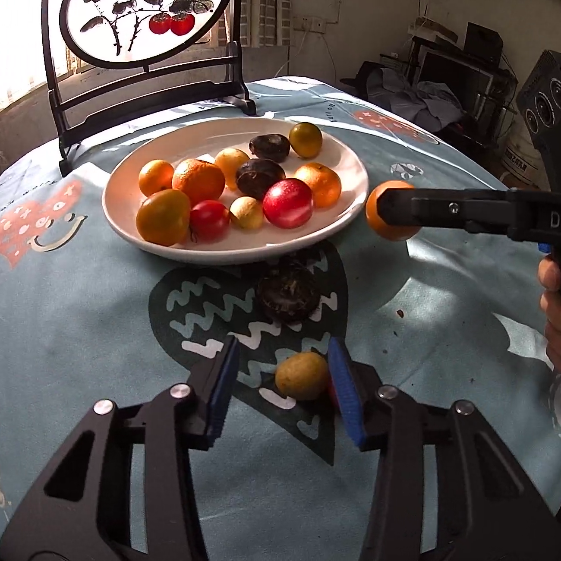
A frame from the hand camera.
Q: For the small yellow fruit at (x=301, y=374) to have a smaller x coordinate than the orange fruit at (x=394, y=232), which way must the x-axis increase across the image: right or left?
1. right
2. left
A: 1.
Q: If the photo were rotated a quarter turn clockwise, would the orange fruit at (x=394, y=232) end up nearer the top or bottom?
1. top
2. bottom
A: 2.
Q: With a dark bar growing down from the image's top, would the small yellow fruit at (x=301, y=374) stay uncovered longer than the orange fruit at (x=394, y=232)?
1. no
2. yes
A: 2.
